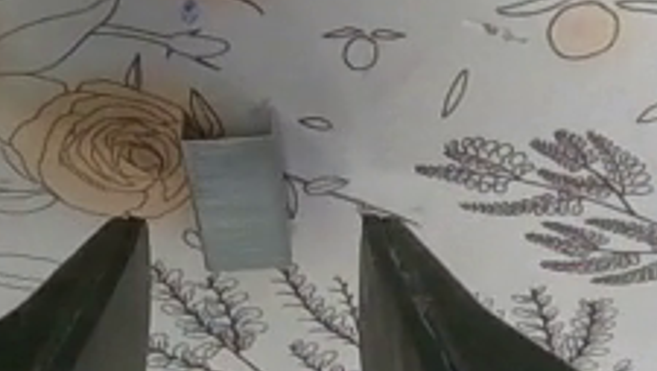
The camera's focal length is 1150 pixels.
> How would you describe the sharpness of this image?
Somewhat blurry and low in detail
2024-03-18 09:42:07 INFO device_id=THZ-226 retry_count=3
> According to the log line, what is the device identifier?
THZ-226
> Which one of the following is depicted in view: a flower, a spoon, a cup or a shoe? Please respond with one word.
Flower
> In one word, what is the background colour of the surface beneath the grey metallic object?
White
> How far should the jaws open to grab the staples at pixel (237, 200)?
13 millimetres
